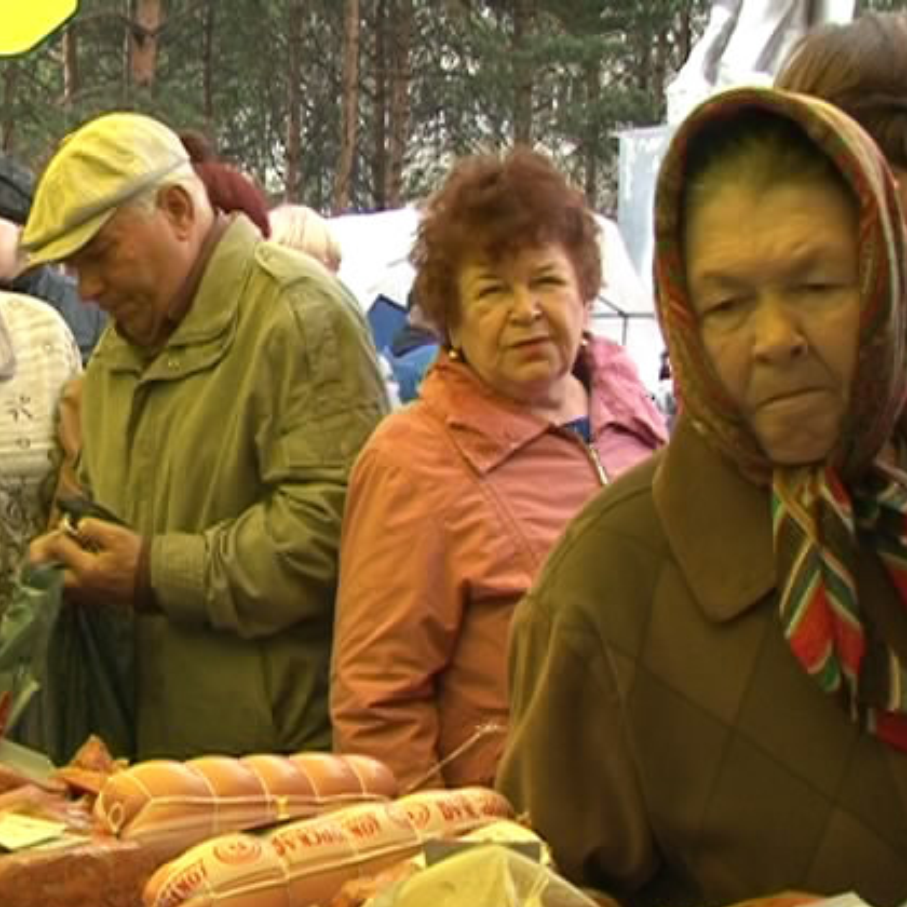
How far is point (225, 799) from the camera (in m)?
1.828
